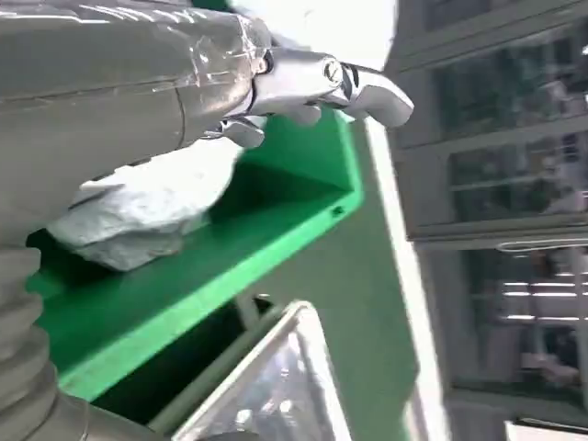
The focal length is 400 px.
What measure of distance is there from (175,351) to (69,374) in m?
0.17

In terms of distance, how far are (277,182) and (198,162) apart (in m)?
0.12

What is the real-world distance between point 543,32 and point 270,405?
2575mm

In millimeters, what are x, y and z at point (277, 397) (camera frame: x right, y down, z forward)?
(-13, 133, 295)

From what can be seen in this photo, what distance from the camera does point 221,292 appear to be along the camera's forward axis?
22.3cm

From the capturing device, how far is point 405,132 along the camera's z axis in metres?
2.64

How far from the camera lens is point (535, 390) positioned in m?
2.60

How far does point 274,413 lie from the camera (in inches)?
11.45

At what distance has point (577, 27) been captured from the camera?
201.6 cm

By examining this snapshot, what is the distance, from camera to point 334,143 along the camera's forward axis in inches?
13.88

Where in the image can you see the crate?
(218, 249)

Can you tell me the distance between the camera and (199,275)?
0.23 m

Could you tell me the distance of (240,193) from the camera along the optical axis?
1.288 feet

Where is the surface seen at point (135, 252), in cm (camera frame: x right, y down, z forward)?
(-10.7, 2.2, 26.9)

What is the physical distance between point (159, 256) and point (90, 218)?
0.06 m

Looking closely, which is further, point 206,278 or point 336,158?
point 336,158

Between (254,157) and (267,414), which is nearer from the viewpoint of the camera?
(267,414)
